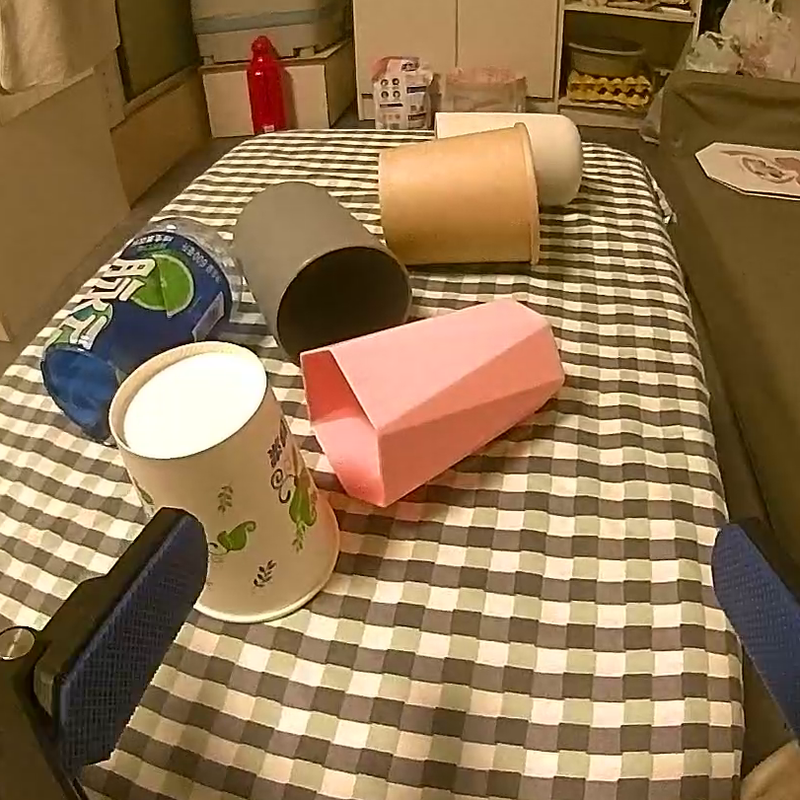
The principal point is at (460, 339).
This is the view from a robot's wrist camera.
Determine the 3D coordinates of the blue-printed package in the camera frame, defined as x right, y down, z forward, and express them in inches.
Answer: (-5.4, -0.9, 10.3)
